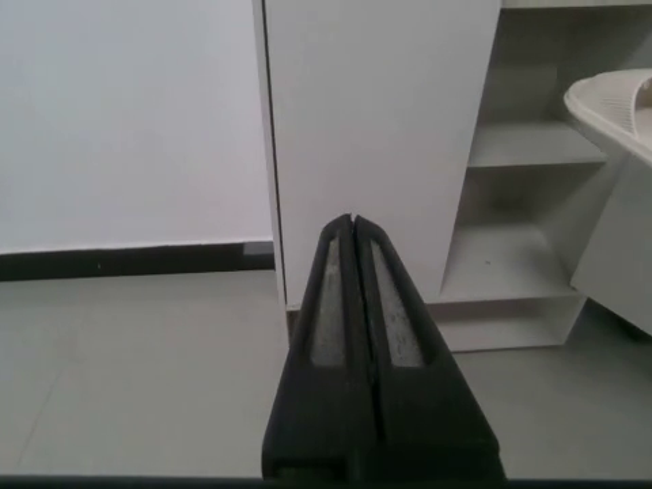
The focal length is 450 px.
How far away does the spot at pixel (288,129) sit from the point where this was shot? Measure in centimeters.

about 48.3 cm

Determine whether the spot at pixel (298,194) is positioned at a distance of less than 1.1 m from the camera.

yes

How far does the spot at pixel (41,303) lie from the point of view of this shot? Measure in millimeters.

about 805 mm

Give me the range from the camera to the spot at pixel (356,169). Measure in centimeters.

about 52.2 cm

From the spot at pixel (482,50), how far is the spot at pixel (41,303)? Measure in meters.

about 0.837 m

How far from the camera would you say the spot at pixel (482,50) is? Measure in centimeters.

about 45.7 cm

